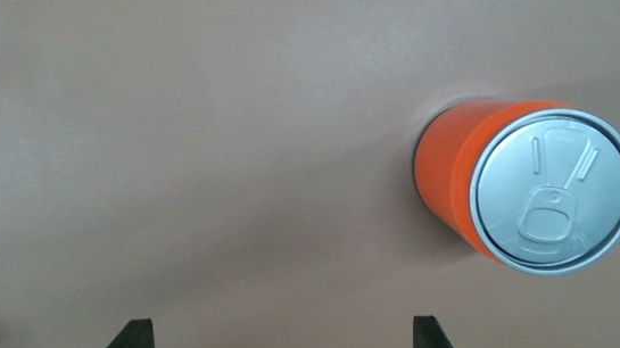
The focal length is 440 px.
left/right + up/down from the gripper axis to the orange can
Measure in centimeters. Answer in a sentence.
The lateral and vertical move bringing the gripper in line with the orange can is 23.0cm right and 1.3cm up.

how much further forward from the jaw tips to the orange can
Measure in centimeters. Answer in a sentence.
The remaining forward travel before the fingers are even with the orange can is 26.7cm.

